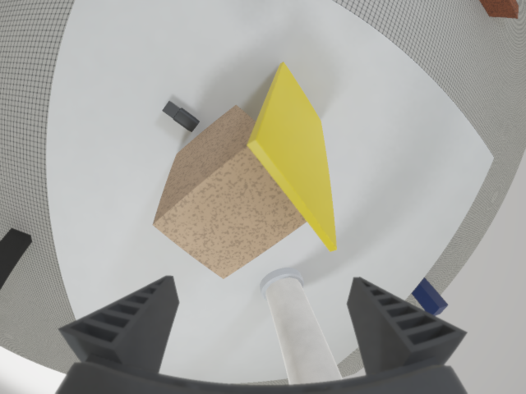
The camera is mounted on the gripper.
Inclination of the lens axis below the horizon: 59 deg
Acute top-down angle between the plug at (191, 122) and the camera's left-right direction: 42 deg
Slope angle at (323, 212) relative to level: 65 deg
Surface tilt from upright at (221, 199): 90 deg
